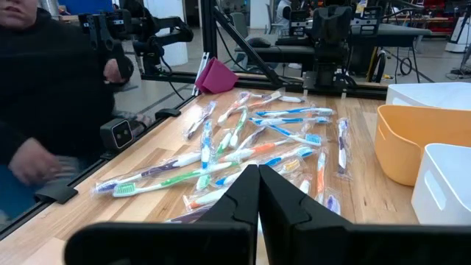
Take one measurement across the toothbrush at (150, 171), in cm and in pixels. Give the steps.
Real span: about 16.5 cm
Opposite edges: (95, 190), (201, 154)
Apparent span = sqrt((201 - 95)^2 + (190 - 154)^2) = 112 px
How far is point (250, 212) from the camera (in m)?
0.06
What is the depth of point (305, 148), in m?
0.42
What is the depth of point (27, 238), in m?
0.28
